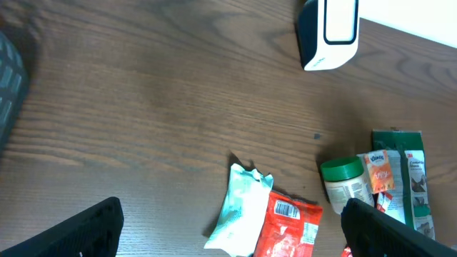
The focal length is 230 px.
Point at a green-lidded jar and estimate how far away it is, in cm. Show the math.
Location: (343, 175)
Edges: (326, 190), (366, 178)
Span in pixels = √((366 - 326)² + (190 - 178)²) = 42 px
Actual span ≈ 6.6 cm
Distance = focal length × actual span / span in pixels = 230 × 6.6 / 42 = 36.1 cm
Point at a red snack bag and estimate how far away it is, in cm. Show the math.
Location: (293, 217)
Edges: (264, 224), (315, 237)
Span in pixels = √((315 - 264)² + (237 - 224)²) = 53 px
Actual span ≈ 8.7 cm
Distance = focal length × actual span / span in pixels = 230 × 8.7 / 53 = 37.8 cm
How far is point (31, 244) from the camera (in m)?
0.060
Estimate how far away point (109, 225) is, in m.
0.087
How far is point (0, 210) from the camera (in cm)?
27.8
